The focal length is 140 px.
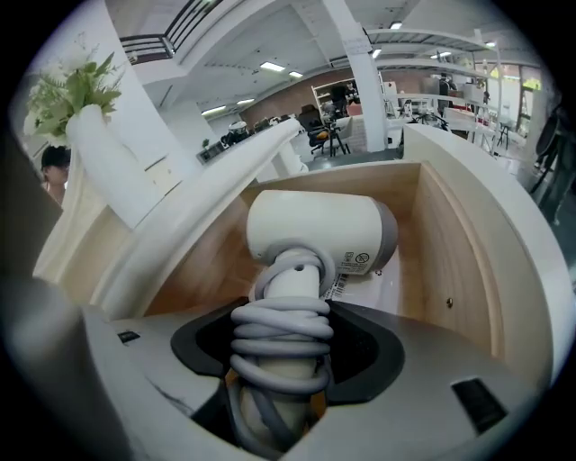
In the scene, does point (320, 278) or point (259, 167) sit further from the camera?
point (259, 167)

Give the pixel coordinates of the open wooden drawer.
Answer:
[450,242]

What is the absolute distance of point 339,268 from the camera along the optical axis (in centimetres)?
10.5

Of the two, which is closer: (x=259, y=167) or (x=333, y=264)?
(x=333, y=264)

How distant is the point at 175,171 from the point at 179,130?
11.919 ft

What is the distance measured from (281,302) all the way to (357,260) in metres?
0.069

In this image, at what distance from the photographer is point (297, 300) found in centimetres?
6.7

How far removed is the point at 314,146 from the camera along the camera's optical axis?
2401 millimetres

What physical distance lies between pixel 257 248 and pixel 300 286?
1.77 inches

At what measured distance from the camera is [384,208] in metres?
0.101

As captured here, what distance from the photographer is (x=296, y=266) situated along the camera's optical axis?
8.7cm

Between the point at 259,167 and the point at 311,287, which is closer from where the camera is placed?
the point at 311,287

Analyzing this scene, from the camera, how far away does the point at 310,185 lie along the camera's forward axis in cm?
16.0

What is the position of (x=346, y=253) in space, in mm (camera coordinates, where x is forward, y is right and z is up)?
(98, 44, -18)

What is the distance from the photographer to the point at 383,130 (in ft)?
4.379

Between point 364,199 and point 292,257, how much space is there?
7.5cm

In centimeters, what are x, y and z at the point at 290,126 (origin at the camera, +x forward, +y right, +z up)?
(20.4, 0.3, 18.1)

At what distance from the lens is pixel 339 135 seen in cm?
176.0

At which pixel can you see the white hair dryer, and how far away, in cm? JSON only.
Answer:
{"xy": [315, 230], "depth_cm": 9.5}
